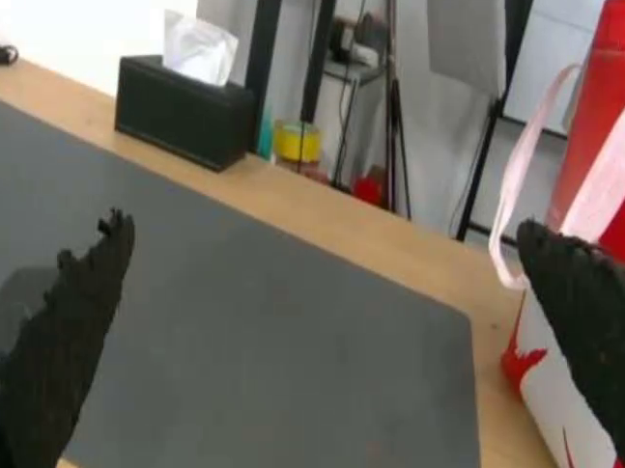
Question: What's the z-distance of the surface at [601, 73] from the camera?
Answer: 31.4 centimetres

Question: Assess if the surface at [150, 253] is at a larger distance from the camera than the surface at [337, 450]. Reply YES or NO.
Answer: YES

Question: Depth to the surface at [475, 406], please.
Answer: 45.8 centimetres

